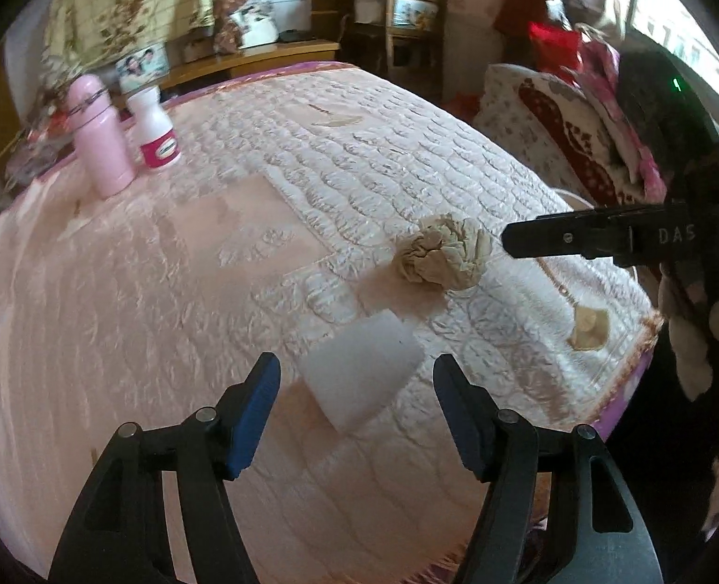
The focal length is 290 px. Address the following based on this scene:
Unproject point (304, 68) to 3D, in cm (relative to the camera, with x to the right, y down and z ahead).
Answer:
(-13.0, -53.6, 52.9)

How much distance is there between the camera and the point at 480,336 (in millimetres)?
179

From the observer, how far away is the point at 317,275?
19.8cm

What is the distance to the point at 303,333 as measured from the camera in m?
0.174

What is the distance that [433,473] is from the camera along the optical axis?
0.132 metres

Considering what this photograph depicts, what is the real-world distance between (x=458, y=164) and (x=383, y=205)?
0.127 metres

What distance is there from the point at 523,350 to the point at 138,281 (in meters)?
0.299

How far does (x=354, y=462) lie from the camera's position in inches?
5.28

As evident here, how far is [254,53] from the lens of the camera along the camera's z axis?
93.4cm

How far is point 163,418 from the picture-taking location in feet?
0.443

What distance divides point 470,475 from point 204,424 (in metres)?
0.140

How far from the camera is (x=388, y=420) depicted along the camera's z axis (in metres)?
0.148

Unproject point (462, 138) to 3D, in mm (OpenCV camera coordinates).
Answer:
(141, -209, 337)

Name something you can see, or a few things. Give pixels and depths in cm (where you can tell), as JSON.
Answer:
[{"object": "pink flask", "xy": [103, 138]}, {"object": "crumpled beige paper wad", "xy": [442, 255], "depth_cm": 17.3}, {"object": "pink label", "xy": [160, 151], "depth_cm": 25.3}, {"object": "pale pink quilted bedspread", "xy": [182, 274], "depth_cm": 19.3}, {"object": "white foam block", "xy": [360, 373], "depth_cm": 13.2}]

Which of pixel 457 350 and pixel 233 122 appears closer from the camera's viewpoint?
pixel 457 350

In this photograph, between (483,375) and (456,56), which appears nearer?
(483,375)

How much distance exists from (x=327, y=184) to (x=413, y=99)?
1.020 ft

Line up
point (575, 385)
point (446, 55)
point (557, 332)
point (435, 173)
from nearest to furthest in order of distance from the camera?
point (575, 385) < point (557, 332) < point (435, 173) < point (446, 55)
